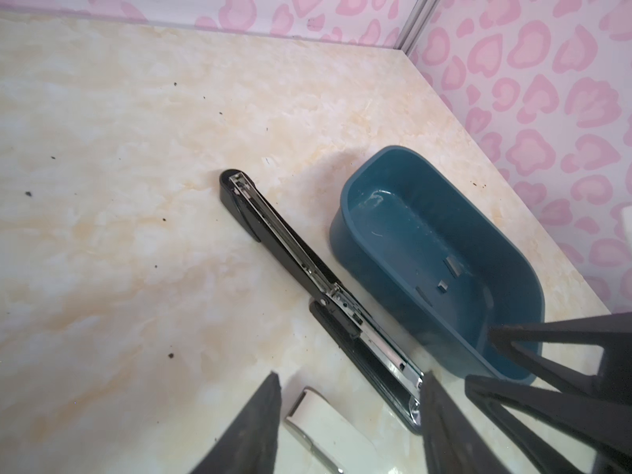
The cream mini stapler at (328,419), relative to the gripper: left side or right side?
Left.
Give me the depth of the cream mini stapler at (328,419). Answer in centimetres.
18.2 centimeters.
